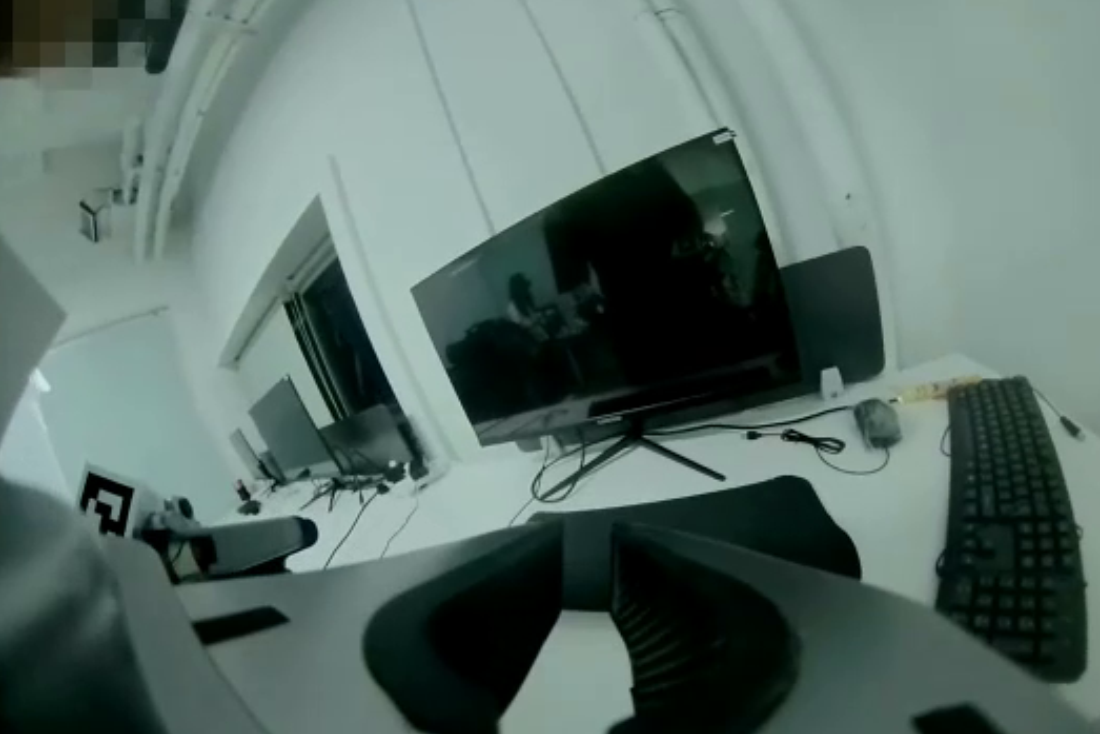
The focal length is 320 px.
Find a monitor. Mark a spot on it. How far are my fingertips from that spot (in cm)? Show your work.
Where the fingertips would meet: at (571, 521), depth ~ 10.7 cm
Monitor: at (634, 303), depth ~ 46.1 cm
Forward = object depth - fingertip depth = 46.1 - 10.7 = 35.4 cm
Right of the fingertips ~ 7.0 cm
Down from the fingertips ~ -15.4 cm
Total distance = sqrt(forward**2 + right**2 + down**2) = sqrt(35.4**2 + 7.0**2 + (-15.4)**2) = 39.2 cm
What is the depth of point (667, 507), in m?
0.44
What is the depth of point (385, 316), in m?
0.91
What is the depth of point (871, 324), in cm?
45.0
